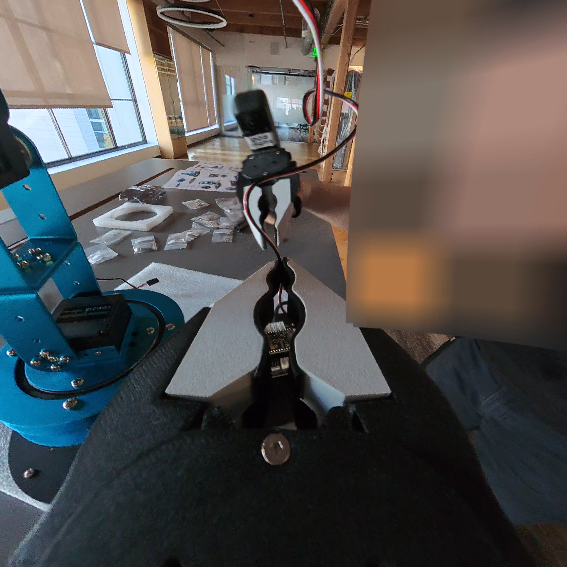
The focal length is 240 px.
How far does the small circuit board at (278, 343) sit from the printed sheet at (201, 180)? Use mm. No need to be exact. 765 mm
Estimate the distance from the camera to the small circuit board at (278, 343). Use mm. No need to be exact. 235 mm
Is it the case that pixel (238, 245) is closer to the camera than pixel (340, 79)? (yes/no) yes
